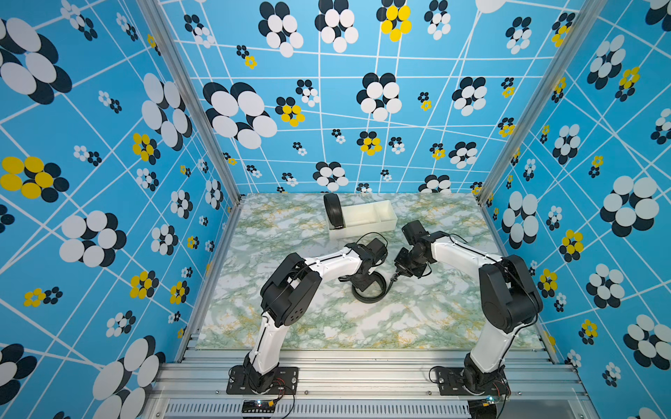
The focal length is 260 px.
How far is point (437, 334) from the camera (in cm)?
83.8
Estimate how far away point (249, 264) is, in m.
1.011
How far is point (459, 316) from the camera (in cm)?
87.7
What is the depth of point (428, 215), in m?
1.165
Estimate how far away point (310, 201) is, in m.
1.221
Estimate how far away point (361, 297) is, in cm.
88.2
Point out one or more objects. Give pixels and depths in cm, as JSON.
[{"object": "long black leather belt", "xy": [335, 217], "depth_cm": 97.5}, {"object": "white compartment storage tray", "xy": [372, 218], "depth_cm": 113.5}]
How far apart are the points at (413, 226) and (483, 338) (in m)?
0.343
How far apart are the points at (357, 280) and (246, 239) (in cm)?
52.9
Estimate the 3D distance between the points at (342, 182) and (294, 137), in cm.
30.4
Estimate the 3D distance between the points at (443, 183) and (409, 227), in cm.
52.1
